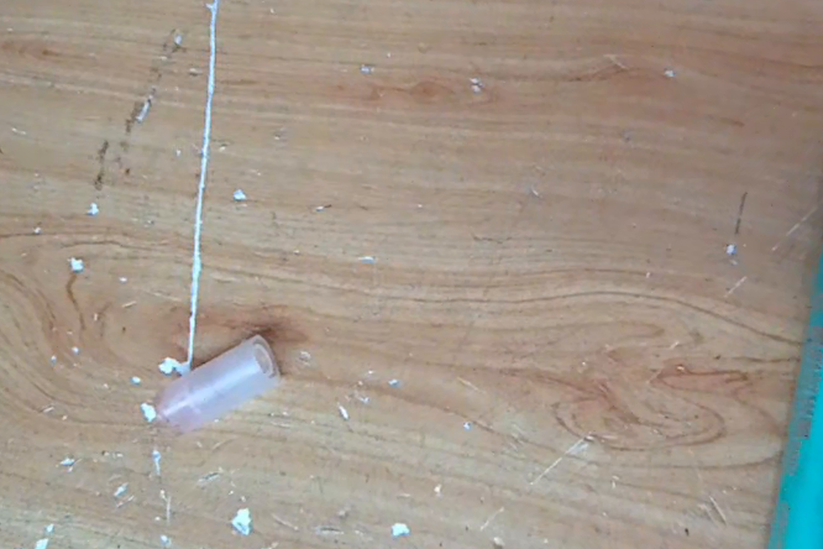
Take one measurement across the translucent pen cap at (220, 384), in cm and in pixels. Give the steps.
Physical size ≈ 4.0 cm
Edges: (158, 419), (273, 355)
Apparent size = √((273 − 158)² + (419 − 355)²) = 132 px
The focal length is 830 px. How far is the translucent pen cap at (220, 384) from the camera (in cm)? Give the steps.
Depth = focal length × physical size ÷ apparent size = 830 × 4.0 ÷ 132 = 25.2 cm
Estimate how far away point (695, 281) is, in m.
0.23
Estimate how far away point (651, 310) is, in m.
0.23
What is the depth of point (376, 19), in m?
0.27
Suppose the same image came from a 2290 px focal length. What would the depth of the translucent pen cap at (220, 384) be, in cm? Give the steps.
Depth = focal length × physical size ÷ apparent size = 2290 × 4.0 ÷ 132 = 69.4 cm
